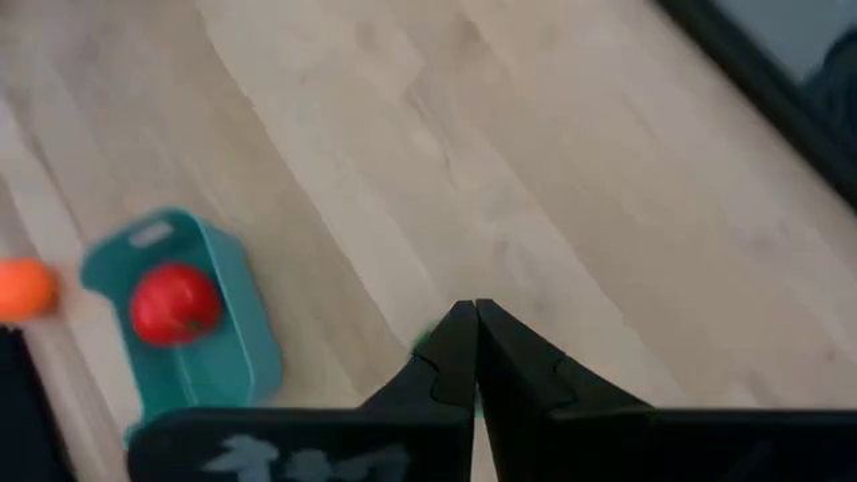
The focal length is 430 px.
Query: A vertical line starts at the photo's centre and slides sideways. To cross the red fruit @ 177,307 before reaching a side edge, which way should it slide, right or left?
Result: left
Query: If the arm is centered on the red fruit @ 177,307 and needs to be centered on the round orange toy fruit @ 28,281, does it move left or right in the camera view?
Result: left
